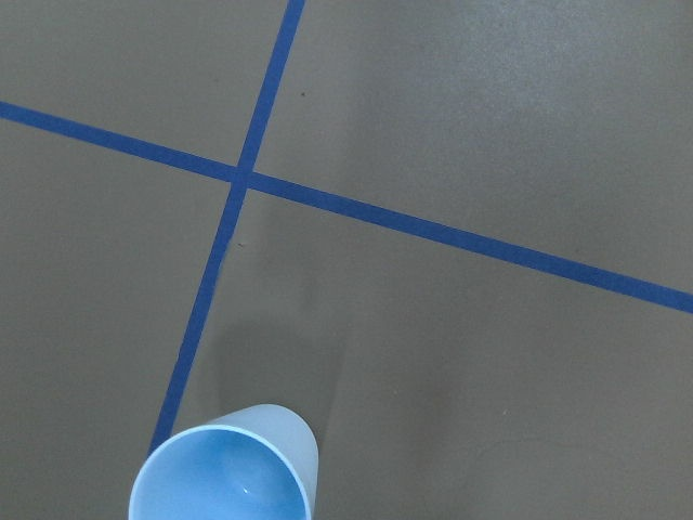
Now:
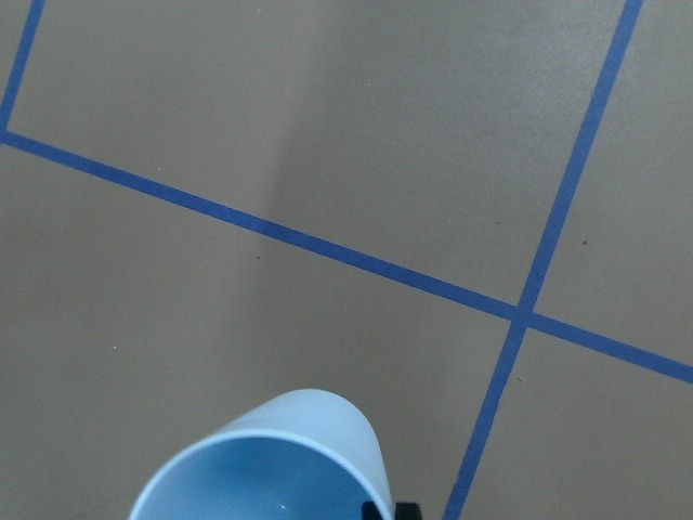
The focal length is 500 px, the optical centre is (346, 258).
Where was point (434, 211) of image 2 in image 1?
[152, 73]
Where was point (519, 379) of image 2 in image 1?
[239, 244]
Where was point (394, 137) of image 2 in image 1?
out of view
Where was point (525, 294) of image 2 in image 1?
[244, 153]
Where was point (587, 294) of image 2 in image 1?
[306, 149]
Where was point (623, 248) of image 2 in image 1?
[340, 98]
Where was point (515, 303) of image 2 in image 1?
[235, 164]
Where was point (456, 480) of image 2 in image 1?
[178, 358]
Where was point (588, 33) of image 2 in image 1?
out of view
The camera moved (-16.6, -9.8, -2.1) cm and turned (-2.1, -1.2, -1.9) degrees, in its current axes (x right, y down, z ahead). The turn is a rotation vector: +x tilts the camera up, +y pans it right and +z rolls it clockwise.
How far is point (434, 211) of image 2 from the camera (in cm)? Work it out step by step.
Same point in image 1: (152, 73)
Lens distortion: small
With the camera's turn undone = (152, 73) rotated by (2.1, 1.2, 1.9) degrees = (168, 47)
Shift in x = 168 - 434 = -266 px
Pixels from centre = 168 - 346 = -178 px
Depth = (focal length × move right - pixels from centre × move ahead) / shift = (500 × (-16.6) - (-178) × (-2.1)) / (-266) = (-8300 - 373.8) / (-266) = -8673.8 / (-266) = 32.6 cm
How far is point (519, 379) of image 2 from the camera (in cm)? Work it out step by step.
Same point in image 1: (239, 244)
Lens distortion: small
With the camera's turn undone = (239, 244) rotated by (2.1, 1.2, 1.9) degrees = (251, 222)
Shift in x = 251 - 519 = -268 px
Pixels from centre = 251 - 346 = -95 px
Depth = (focal length × move right - pixels from centre × move ahead) / shift = (500 × (-16.6) - (-95) × (-2.1)) / (-268) = (-8300 - 199.5) / (-268) = -8499.5 / (-268) = 31.7 cm
